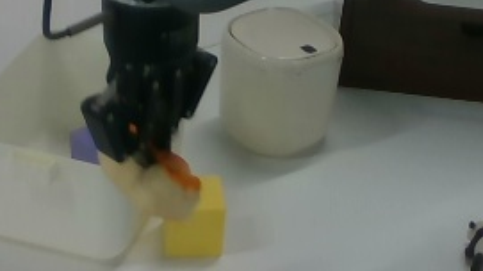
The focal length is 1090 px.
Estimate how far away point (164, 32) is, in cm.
80.6
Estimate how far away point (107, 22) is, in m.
0.82
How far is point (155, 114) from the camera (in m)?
0.87
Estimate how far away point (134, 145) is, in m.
0.87
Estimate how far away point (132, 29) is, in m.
0.80
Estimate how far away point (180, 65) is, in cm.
86.1
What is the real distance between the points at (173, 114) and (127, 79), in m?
0.07
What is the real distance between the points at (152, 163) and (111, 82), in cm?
9.6
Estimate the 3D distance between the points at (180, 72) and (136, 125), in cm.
6.1
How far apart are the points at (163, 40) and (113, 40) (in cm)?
4.0
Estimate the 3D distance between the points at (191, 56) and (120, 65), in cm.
7.4
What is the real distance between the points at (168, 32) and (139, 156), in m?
0.14
